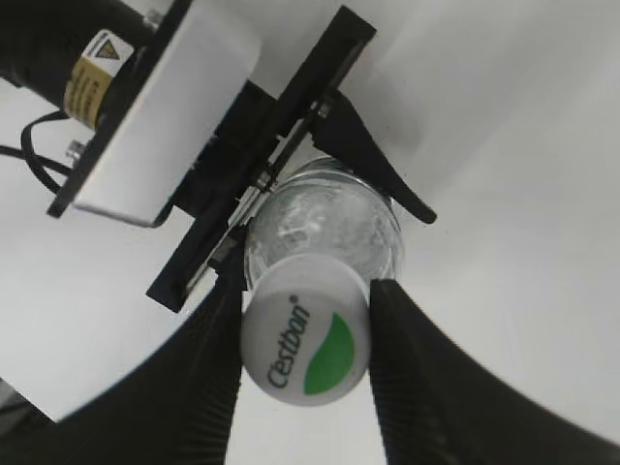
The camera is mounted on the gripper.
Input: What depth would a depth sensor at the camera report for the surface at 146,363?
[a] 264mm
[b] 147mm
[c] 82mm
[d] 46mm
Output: [c]
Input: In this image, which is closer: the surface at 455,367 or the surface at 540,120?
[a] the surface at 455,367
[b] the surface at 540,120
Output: [a]
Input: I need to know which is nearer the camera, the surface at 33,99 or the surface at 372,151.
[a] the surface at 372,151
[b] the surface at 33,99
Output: [a]
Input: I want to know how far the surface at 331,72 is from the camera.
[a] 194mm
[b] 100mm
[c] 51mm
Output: [a]
